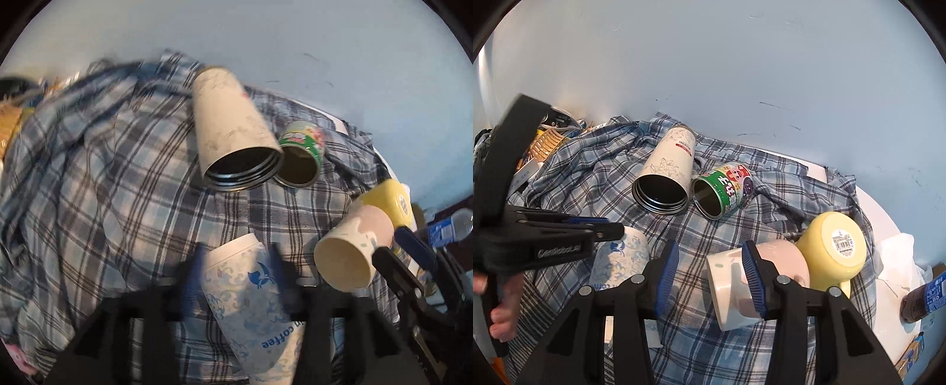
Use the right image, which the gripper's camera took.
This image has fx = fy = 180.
Distance (the open green can at (724, 189), the upturned yellow mug at (834, 248)) (cm): 15.1
approx. length of the open green can at (724, 189) (cm): 9.7
the open green can at (724, 189) grasp width (cm): 6.2
